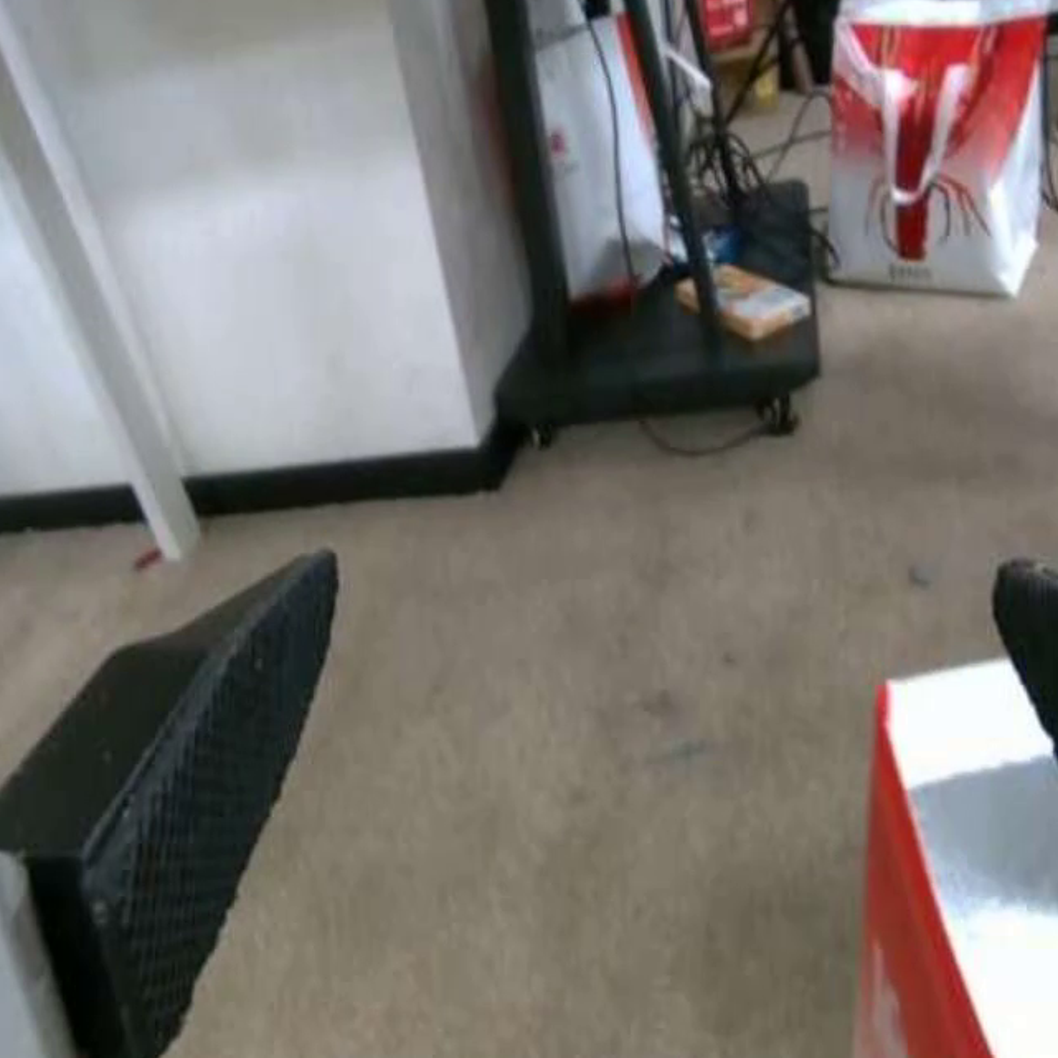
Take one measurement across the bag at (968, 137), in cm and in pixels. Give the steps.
Actual size ≈ 28.6 cm
Endpoints: (835, 132), (1042, 141)
Apparent size = sqrt((1042 - 835)^2 + (141 - 132)^2) = 207 px
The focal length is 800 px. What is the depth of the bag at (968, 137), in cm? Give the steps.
Depth = focal length * actual size / apparent size = 800 * 28.6 / 207 = 110.5 cm
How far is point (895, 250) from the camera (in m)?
1.187
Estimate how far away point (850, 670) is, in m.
0.678
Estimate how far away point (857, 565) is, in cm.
77.8
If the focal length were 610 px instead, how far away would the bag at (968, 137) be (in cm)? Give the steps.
Depth = focal length * actual size / apparent size = 610 * 28.6 / 207 = 84.3 cm
